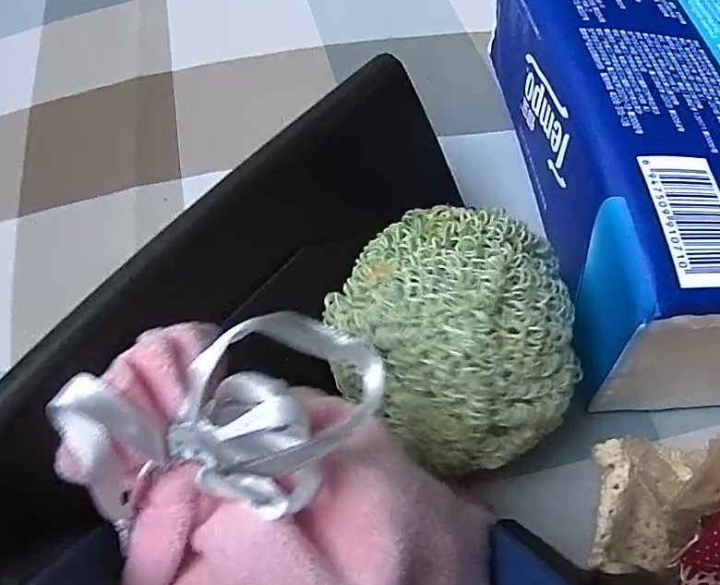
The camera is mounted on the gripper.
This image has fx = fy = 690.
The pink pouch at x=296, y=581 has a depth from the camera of 10.8cm.
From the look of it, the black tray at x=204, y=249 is 15.3cm from the camera.
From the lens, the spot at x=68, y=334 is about 13.5cm away.
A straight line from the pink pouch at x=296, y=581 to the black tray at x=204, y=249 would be 7.8cm long.
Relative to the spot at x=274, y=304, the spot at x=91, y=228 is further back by 5.6cm.
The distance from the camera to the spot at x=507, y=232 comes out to 15.5cm.
